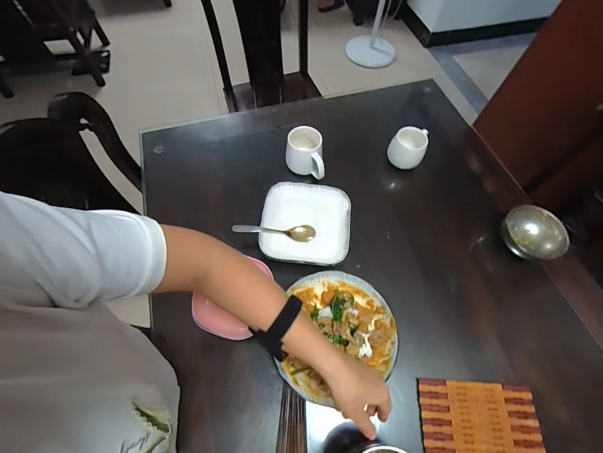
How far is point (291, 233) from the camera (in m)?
0.605
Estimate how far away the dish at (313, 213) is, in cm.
64.6
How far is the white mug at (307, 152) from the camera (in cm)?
69.6
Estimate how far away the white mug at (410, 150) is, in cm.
71.9
